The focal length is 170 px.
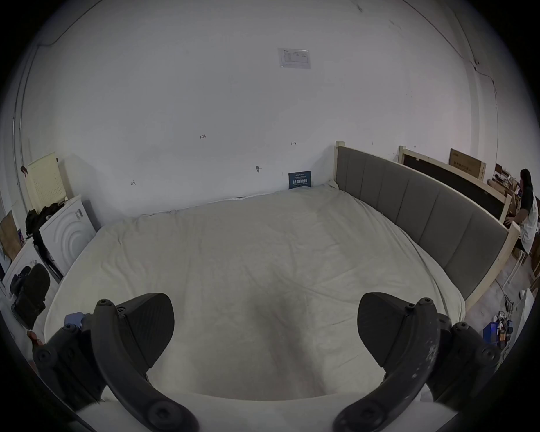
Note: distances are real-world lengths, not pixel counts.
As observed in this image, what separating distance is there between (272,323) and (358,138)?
1.397m

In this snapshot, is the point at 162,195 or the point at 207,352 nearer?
the point at 207,352

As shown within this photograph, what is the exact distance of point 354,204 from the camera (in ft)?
2.849

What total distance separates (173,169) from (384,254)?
51.62 inches

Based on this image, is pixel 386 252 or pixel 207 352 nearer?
pixel 207 352

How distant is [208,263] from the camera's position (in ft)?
1.979

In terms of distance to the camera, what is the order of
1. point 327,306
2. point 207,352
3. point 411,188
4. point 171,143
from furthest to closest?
point 171,143 → point 411,188 → point 327,306 → point 207,352

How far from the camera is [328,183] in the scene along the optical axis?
4.035ft

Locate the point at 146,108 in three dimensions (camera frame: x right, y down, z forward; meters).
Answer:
(-0.836, -0.731, 0.747)

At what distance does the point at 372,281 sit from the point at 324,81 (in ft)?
4.134

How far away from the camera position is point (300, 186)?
4.117 ft

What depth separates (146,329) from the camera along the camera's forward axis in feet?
0.156

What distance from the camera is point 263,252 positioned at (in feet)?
2.107

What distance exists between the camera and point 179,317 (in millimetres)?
399

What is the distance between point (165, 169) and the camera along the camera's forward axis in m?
0.988

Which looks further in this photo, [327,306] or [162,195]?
[162,195]

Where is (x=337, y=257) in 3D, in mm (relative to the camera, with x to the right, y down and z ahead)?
(255, 157, 575)

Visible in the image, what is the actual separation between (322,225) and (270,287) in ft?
1.319

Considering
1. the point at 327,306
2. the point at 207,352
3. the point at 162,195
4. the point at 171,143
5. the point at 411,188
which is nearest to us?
the point at 207,352

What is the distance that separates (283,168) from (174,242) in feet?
2.858

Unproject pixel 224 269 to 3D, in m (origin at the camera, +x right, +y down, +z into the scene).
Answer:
(-0.168, 0.200, 0.576)

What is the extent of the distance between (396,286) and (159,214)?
1.388 m

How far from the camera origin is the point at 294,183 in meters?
1.236
